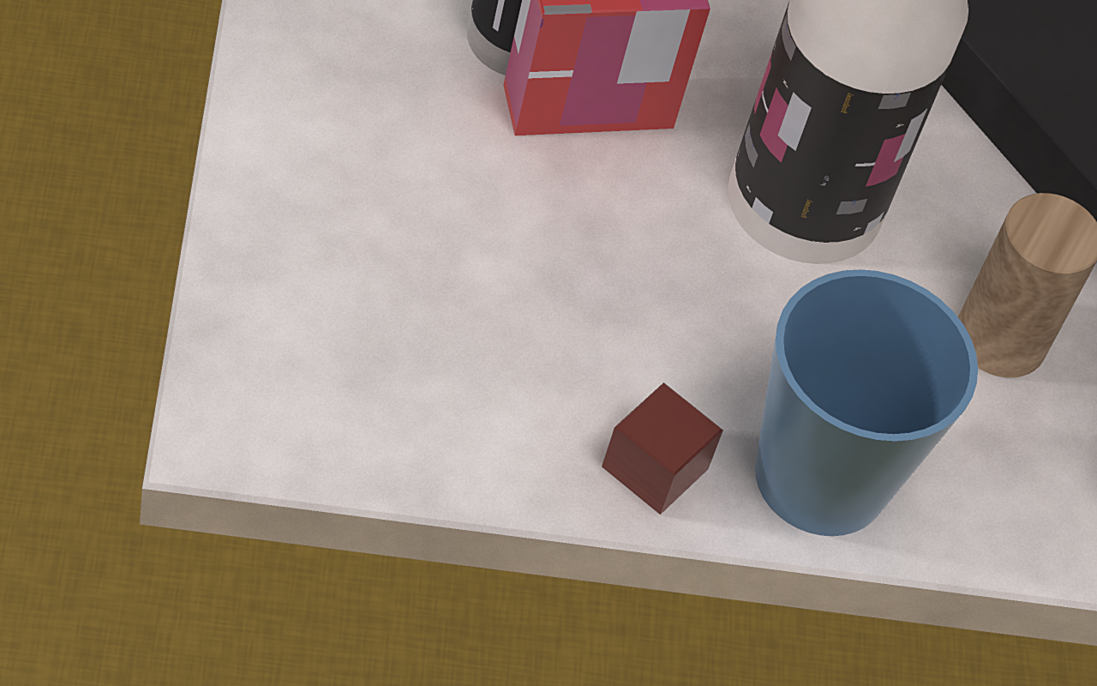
<question>How far apart are the cup @ 865,381 and the box @ 602,64 in real space, point to point, in cm? Round it. Reply in plain English.</question>
<answer>17cm or so.</answer>
<question>is the cylinder @ 1029,283 closer than 64cm to the camera
Answer yes or no.</question>
<answer>no</answer>
<question>I want to know how far the box @ 602,64 is from the camera. Use cm. Round it. Reply in plain English.</question>
<answer>Maybe 113cm.</answer>
<question>Compute the depth of the cube @ 662,448 in camera coordinates. Use cm. Round it. Reply in plain English.</question>
<answer>That's 104cm.</answer>
<question>Could you estimate how far the cup @ 865,381 is from the camera, in cm? Round it. Reply in plain English.</question>
<answer>About 107cm from the camera.</answer>
<question>Where along the depth axis is the spot at 1014,151, counting from the camera, in cm? Round it. Reply in plain English.</question>
<answer>Maybe 118cm.</answer>
